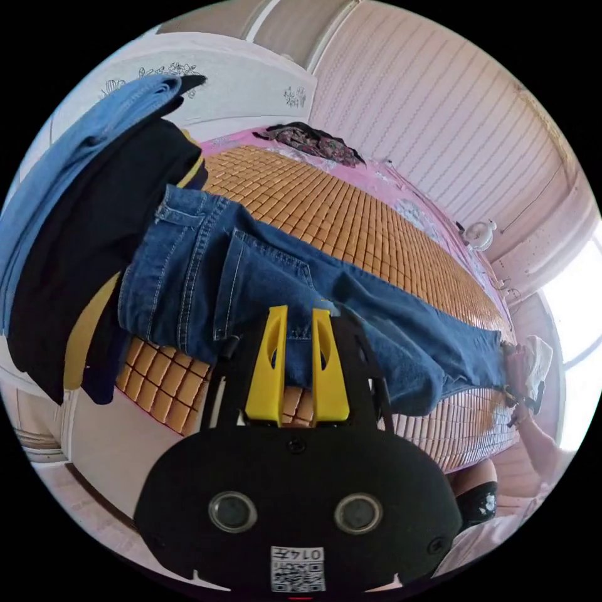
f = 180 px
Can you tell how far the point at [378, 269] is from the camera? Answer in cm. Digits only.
44.5
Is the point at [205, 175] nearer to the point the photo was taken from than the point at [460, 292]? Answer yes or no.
Yes.
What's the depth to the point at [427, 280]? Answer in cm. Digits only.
52.7
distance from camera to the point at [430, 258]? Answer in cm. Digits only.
62.8
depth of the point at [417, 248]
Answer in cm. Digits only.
61.9
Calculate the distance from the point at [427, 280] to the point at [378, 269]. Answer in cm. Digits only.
24.8
